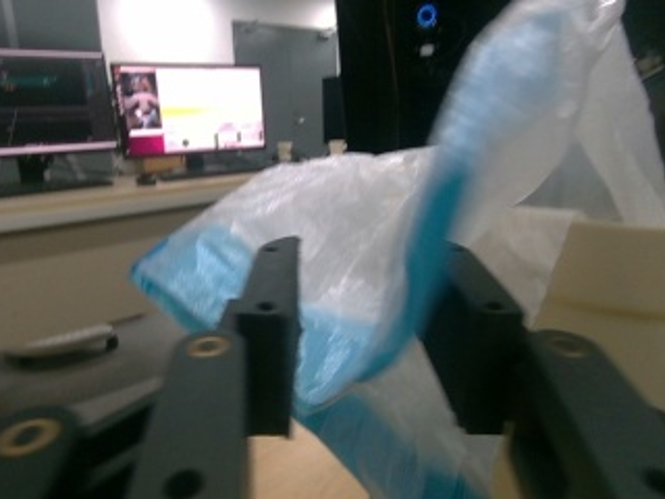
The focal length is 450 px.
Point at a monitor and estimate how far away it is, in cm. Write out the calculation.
Position in the image: (190, 107)
Opposite edges: (116, 110), (259, 103)
Apparent size = √((259 - 116)² + (110 - 103)²) = 143 px
True size ≈ 56.5 cm
Distance = focal length · true size / apparent size = 450 · 56.5 / 143 = 177.8 cm
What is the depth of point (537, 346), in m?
0.073
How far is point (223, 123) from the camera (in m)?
1.859
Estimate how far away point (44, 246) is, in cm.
129.5
